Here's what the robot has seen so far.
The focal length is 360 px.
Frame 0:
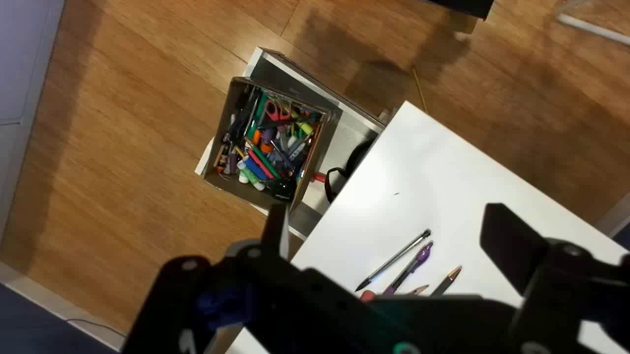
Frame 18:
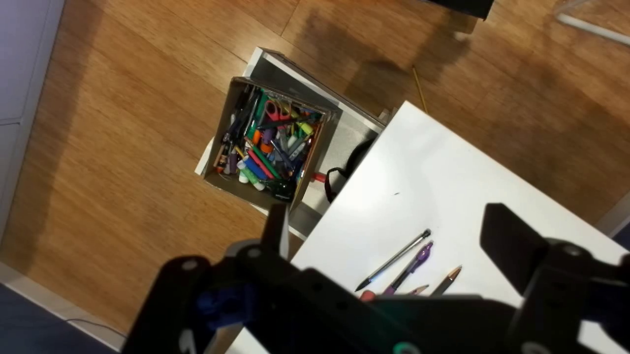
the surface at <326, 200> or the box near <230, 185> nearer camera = box near <230, 185>
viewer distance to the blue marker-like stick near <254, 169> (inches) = 30.5
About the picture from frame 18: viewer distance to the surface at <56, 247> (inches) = 65.9
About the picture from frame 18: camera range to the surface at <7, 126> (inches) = 55.2
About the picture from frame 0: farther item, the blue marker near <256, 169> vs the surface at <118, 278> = surface at <118, 278>
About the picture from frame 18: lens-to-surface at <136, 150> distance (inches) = 56.8
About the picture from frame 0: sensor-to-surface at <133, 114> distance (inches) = 55.2
